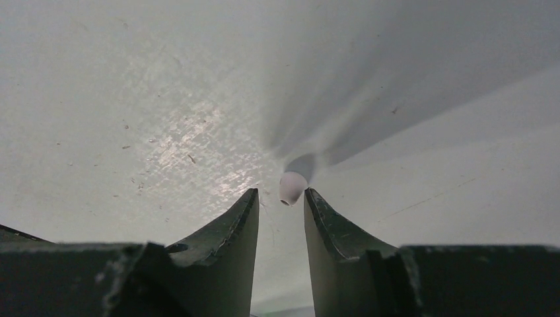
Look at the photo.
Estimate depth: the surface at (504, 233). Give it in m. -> 0.182 metres.
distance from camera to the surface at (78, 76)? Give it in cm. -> 12.3 centimetres.
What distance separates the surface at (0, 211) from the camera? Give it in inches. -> 9.6 inches.
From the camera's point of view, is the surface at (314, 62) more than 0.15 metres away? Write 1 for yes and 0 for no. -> 0
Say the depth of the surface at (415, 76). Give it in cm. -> 10.6 centimetres.
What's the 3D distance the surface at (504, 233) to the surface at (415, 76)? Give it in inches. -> 5.7 inches.
